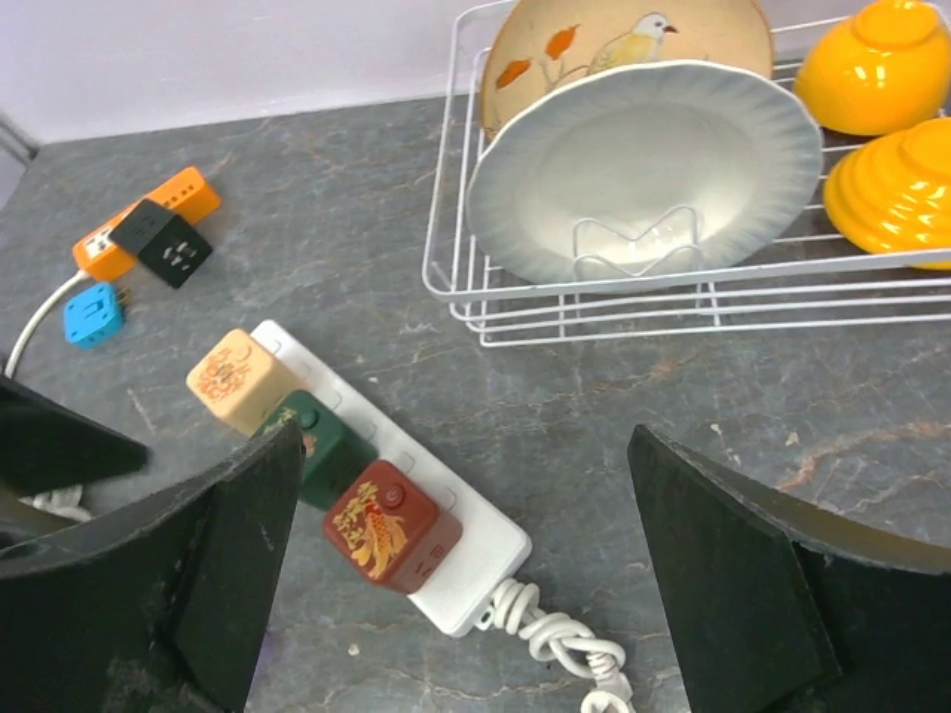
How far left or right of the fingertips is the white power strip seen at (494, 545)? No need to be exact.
16 millimeters right
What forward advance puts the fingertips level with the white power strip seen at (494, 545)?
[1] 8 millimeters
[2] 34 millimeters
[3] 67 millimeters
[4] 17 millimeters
3
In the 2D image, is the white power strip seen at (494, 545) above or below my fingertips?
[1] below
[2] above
1
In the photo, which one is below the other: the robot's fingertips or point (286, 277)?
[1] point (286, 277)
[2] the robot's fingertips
2
